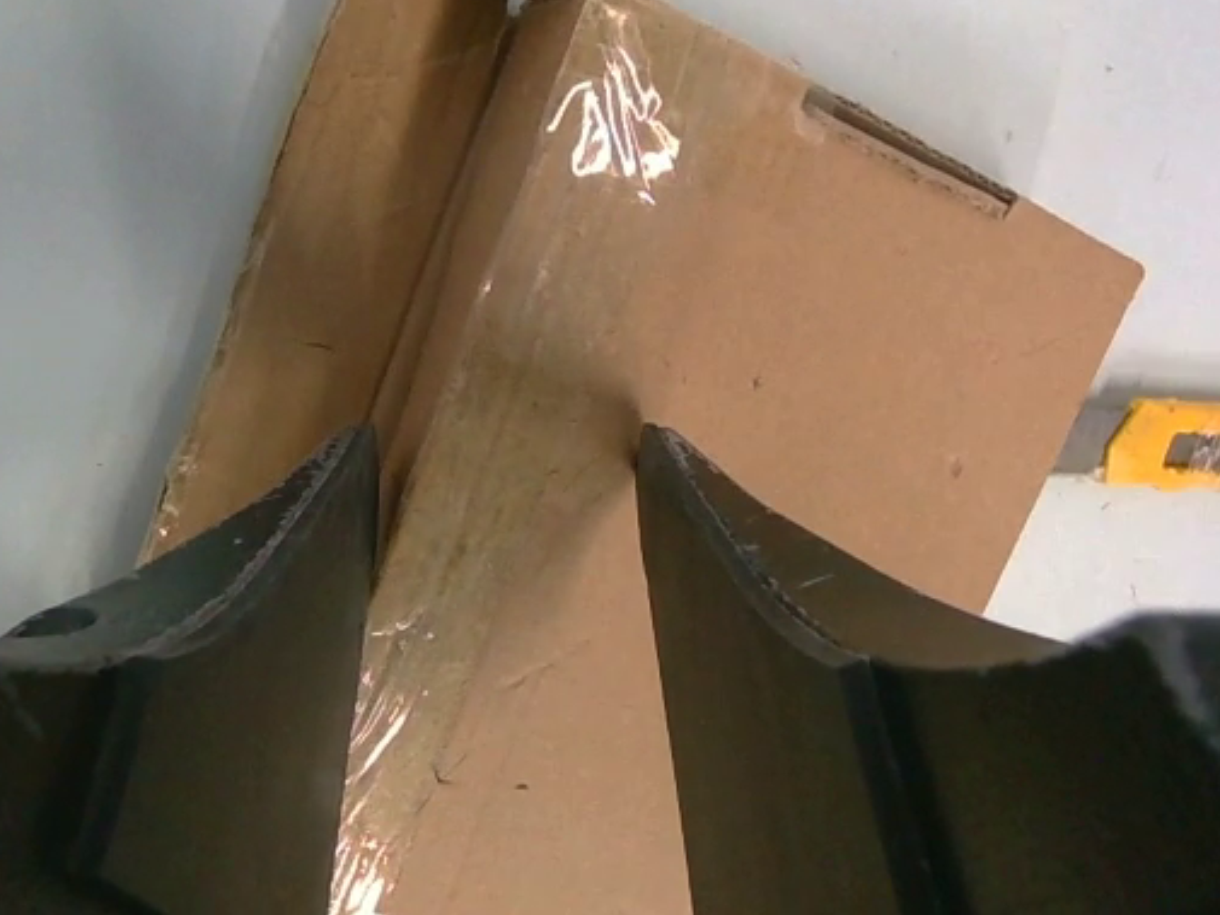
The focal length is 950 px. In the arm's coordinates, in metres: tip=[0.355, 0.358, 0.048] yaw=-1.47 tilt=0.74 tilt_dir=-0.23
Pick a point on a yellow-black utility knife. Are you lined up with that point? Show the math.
Yellow-black utility knife: pixel (1189, 447)
Going straight down, the gripper lands at: (500, 445)
Error right in the image ≈ 0.188 m
Error up in the image ≈ -0.028 m
Image right, in the arm's axes = (cos(yaw), sin(yaw)) = (cos(-1.47), sin(-1.47)) = (0.101, -0.995)
Image up, in the arm's axes = (-sin(yaw), cos(yaw)) = (0.995, 0.101)
Move = error right * image right + error up * image up = 0.188 * (0.101, -0.995) + (-0.028) * (0.995, 0.101) = (-0.009, -0.190) m
Target = tip + move = (0.355, 0.358) + (-0.009, -0.190) = (0.346, 0.168) m
Distance to move = sqrt((-0.009)^2 + (-0.190)^2) = 0.190 m
Lined up (within 0.02 m)? 0.190 >= 0.02, so no
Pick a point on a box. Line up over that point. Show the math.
Box: pixel (820, 339)
Going straight down, the gripper lands at: (500, 445)
Error right in the image ≈ 0.056 m
Error up in the image ≈ 0.014 m
Image right, in the arm's axes = (cos(yaw), sin(yaw)) = (cos(-1.47), sin(-1.47)) = (0.101, -0.995)
Image up, in the arm's axes = (-sin(yaw), cos(yaw)) = (0.995, 0.101)
Move = error right * image right + error up * image up = 0.056 * (0.101, -0.995) + 0.014 * (0.995, 0.101) = (0.020, -0.054) m
Target = tip + move = (0.355, 0.358) + (0.020, -0.054) = (0.375, 0.304) m
Distance to move = sqrt(0.020^2 + (-0.054)^2) = 0.058 m
Lined up already (within 0.02 m)? 0.058 >= 0.02, so no
